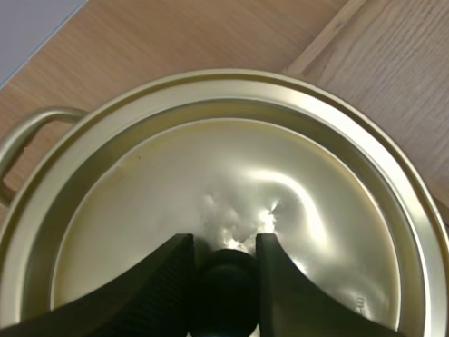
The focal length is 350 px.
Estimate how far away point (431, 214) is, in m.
0.134
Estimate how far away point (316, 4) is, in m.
0.241
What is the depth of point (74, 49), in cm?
23.8
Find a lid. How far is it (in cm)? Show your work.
Position in the image: (227, 156)
Opposite edges: (21, 190), (445, 234)
Size in pixels = √((445 − 21)² + (234 − 190)²) = 426 px
Real size ≈ 15.9 cm
Depth = focal length × real size ÷ size in pixels = 350 × 15.9 ÷ 426 = 13.1 cm
